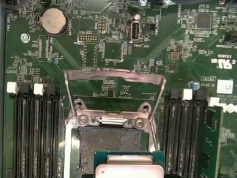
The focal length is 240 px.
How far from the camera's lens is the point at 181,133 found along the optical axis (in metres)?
0.205

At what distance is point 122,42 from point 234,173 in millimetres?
150

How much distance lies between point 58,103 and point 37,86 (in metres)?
0.025

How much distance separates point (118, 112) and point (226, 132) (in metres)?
0.095

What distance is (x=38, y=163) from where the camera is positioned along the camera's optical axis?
0.204 m

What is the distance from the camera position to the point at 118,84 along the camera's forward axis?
0.204 metres

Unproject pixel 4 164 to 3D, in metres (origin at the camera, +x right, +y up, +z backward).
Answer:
(-0.098, -0.065, -0.205)

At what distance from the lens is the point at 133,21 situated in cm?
18.7

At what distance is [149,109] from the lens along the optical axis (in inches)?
8.06

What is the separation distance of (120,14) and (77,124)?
9.7 centimetres

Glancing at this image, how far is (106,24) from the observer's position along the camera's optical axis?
200 mm

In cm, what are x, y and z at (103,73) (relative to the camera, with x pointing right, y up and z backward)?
(-1.2, 1.3, -20.0)

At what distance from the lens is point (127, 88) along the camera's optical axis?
20.4cm

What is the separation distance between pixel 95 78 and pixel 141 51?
0.045 m

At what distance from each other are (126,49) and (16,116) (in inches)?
4.23

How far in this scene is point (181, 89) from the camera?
194 millimetres

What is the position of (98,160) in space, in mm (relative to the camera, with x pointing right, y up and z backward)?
(-12, -45, -151)

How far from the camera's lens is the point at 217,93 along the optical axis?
207 millimetres
